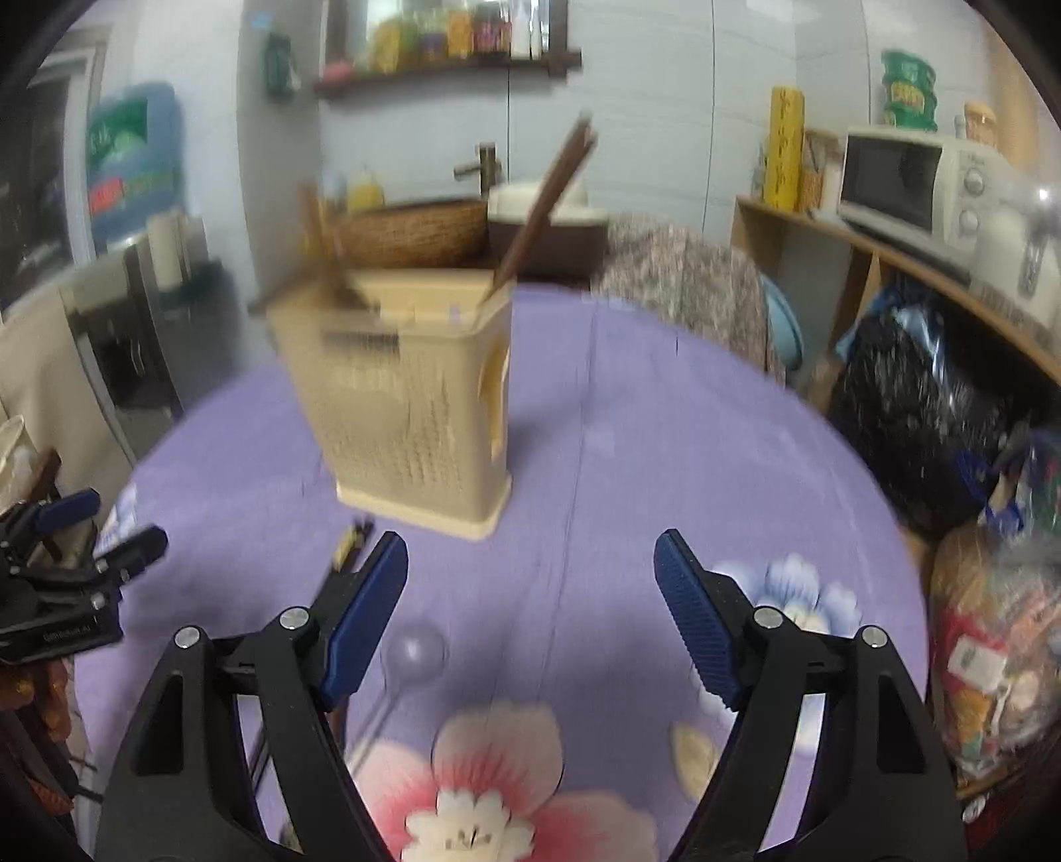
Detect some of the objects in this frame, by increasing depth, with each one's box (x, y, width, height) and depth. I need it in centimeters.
- brown wooden chopstick: [492, 115, 105, 175], 18.1 cm
- spoon: [346, 621, 101, 155], 19.7 cm
- beige plastic utensil holder: [267, 270, 244, 270], 20.9 cm
- yellow cylindrical container: [764, 86, 40, 126], 72.4 cm
- brown woven basket: [328, 198, 159, 70], 74.1 cm
- yellow cylindrical container: [347, 175, 38, 38], 97.1 cm

